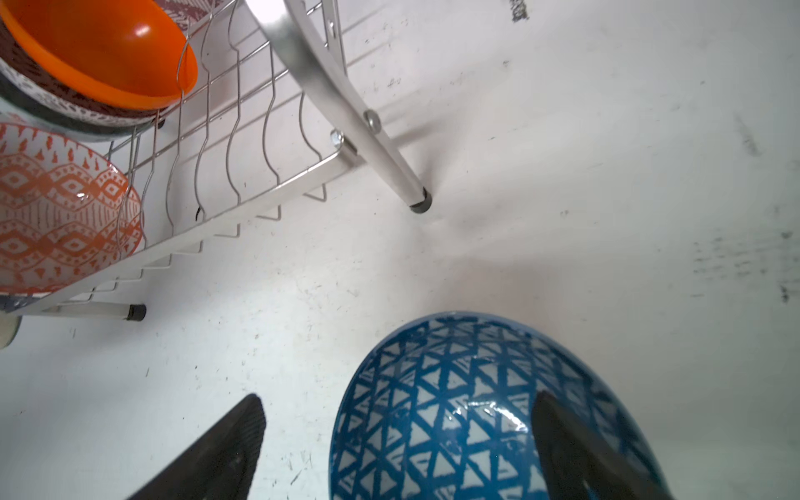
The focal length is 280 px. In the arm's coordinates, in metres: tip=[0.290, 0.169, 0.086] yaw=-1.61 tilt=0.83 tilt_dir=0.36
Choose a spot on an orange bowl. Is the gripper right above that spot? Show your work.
Orange bowl: pixel (98, 53)
Spot straight below the gripper: (447, 375)
Offset right in the image ≈ -0.252 m
Offset up in the image ≈ 0.229 m
Image right, in the arm's axes = (cos(yaw), sin(yaw)) = (cos(-1.61), sin(-1.61)) = (-0.039, -0.999)
Image up, in the arm's axes = (-sin(yaw), cos(yaw)) = (0.999, -0.039)
Move = offset right × image right + offset up × image up = -0.252 × (-0.039, -0.999) + 0.229 × (0.999, -0.039) = (0.239, 0.243) m
New position = tip + move = (0.290, 0.169) + (0.239, 0.243) = (0.529, 0.412) m
Length of the move = √(0.239² + 0.243²) = 0.341 m
Lined up (within 0.02 m)? 0.341 ≥ 0.02, so no
